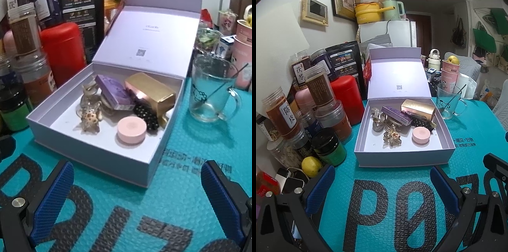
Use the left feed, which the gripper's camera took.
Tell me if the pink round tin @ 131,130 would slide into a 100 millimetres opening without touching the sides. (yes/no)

Yes

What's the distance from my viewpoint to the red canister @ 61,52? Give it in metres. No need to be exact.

0.39 metres, roughly.

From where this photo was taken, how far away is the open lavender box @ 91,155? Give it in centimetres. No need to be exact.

27 centimetres or so.

